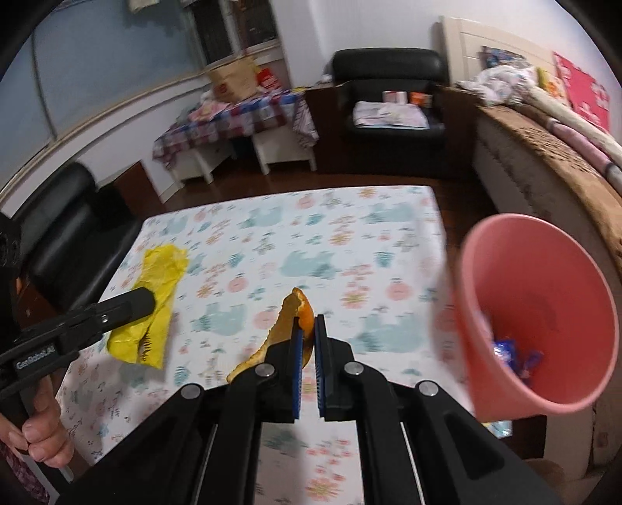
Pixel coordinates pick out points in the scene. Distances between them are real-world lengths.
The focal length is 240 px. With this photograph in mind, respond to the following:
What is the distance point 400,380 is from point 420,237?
0.523 ft

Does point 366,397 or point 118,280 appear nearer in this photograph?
point 366,397

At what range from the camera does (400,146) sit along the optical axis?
107.7cm

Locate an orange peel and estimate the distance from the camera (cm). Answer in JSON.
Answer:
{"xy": [288, 323], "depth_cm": 11.3}

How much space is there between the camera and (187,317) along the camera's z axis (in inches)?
9.49

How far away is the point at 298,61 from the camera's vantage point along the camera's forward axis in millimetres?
1319

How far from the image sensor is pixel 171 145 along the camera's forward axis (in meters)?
1.454

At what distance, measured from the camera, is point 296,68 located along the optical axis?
4.478ft

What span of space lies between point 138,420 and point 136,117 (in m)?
2.014

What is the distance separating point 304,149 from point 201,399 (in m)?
1.497

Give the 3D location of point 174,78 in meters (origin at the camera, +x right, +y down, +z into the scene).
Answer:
(-1.181, -1.632, 1.372)

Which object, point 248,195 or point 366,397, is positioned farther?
point 248,195

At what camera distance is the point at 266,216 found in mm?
336

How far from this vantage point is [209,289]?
26.5cm

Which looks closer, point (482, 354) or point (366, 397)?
point (366, 397)

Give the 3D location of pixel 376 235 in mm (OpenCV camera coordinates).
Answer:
(78, -33, 268)

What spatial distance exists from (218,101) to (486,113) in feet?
5.649

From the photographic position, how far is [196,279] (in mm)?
281

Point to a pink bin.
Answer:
(544, 311)

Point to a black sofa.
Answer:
[66, 233]
